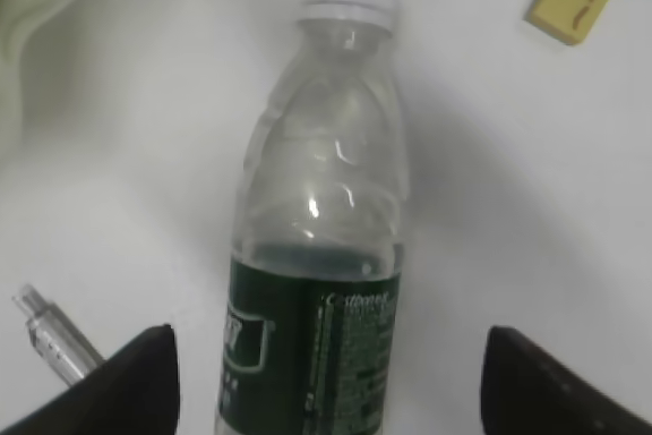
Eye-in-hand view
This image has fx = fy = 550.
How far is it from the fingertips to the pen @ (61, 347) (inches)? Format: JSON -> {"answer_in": 5.6}
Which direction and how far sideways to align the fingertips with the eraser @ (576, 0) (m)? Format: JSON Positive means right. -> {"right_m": 0.089}
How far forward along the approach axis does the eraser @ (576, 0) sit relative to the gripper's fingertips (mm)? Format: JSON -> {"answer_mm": 111}
